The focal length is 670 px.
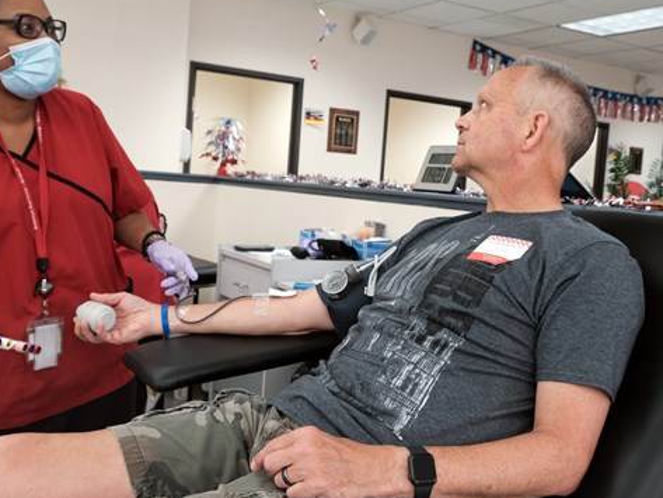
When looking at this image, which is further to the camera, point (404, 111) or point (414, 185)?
point (404, 111)

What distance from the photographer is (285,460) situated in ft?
2.91

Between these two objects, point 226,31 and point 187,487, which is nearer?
point 187,487

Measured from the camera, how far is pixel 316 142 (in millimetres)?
5910

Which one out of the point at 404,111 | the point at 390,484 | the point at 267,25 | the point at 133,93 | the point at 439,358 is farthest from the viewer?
the point at 404,111

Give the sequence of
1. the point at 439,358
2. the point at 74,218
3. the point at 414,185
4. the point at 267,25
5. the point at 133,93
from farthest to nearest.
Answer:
1. the point at 267,25
2. the point at 133,93
3. the point at 414,185
4. the point at 74,218
5. the point at 439,358

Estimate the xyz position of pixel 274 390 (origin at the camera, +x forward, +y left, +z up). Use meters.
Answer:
(2.32, 0.20, -0.49)

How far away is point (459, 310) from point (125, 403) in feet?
2.72

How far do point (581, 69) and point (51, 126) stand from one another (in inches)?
285

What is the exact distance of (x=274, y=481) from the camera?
36.1 inches

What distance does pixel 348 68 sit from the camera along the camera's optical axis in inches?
238

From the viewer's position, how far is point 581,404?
912mm

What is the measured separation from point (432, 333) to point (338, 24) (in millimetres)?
5340

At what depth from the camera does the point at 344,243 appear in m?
2.53

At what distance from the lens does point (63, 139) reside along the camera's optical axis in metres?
1.38

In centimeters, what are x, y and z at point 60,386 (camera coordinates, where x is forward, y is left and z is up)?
(134, 54, -28)

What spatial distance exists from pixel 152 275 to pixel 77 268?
817 millimetres

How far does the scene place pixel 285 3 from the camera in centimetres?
570

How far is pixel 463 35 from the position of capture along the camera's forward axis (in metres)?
6.68

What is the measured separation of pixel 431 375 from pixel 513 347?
132mm

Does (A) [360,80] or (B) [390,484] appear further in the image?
(A) [360,80]

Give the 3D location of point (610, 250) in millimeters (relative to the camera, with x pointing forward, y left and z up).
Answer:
(1032, -428, -2)

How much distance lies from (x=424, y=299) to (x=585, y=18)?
5482mm
